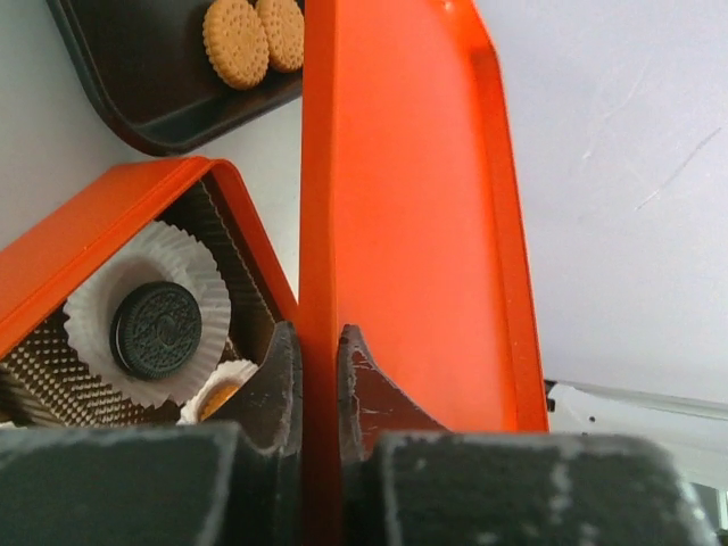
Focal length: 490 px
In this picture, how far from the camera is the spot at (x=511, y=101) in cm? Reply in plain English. The depth is 68.8 cm.
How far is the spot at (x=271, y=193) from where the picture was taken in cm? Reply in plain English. It's about 32.1 cm away.
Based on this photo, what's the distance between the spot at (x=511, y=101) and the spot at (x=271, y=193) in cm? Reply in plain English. They're about 48.8 cm apart.
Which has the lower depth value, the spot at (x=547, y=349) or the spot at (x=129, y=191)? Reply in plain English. The spot at (x=129, y=191) is closest.
